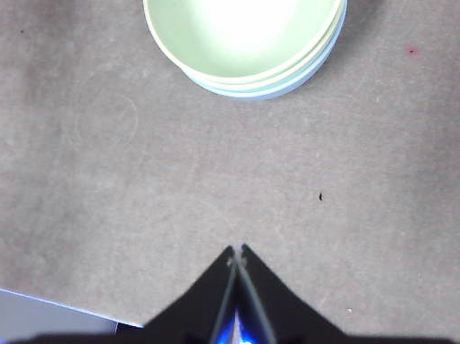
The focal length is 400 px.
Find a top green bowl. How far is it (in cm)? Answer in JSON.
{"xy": [244, 21], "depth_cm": 35.2}
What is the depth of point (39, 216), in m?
0.380
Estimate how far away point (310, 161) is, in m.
0.324
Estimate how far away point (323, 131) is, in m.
0.325
